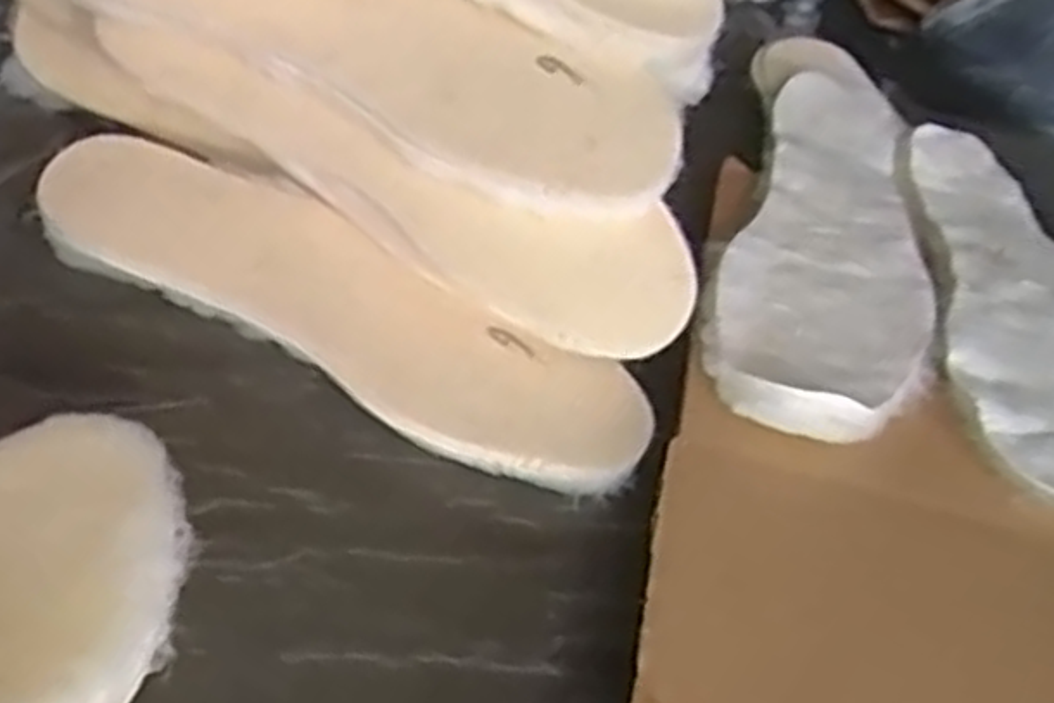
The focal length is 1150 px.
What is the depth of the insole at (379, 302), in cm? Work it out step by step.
Endpoints: (51, 158), (636, 462)
Real size: about 28.0 cm
Size in the image = sqrt((636 - 51)^2 + (462 - 158)^2) = 659 px
Distance = focal length * real size / size in the image = 1150 * 28.0 / 659 = 48.9 cm
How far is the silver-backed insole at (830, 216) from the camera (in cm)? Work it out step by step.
Endpoints: (853, 58), (786, 433)
Real size: about 18.7 cm
Size in the image = sqrt((853 - 786)^2 + (433 - 58)^2) = 381 px
Distance = focal length * real size / size in the image = 1150 * 18.7 / 381 = 56.4 cm
